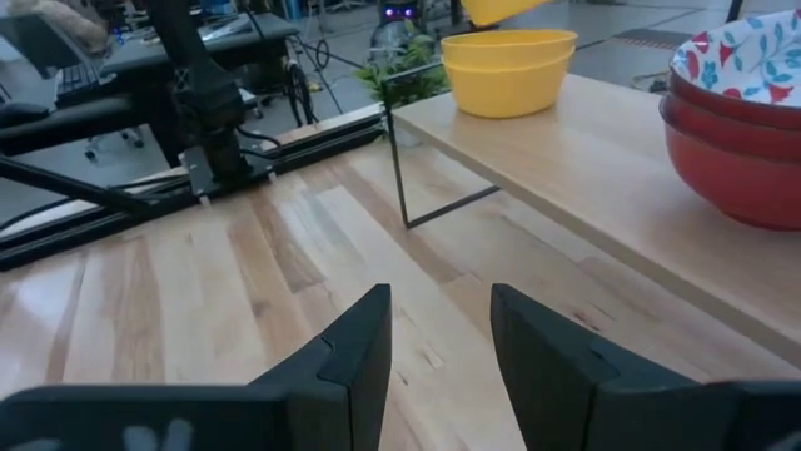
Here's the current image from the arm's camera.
Which of these is nearer to the robot's fingertips: the yellow bowl at x=496, y=94 or the mini bowl at x=766, y=142?
=> The mini bowl.
Suppose you drive the end effector forward by 40 cm. Would you still come up short of the top bowl at x=735, y=67?
=> Nope.
From the jaws, how far left or right is the top bowl at x=735, y=67?
=> 17.6 cm to the right.
Which way, up or down in the wrist camera picture, should the jaws move so they point straight at the top bowl at x=735, y=67?
=> Up.
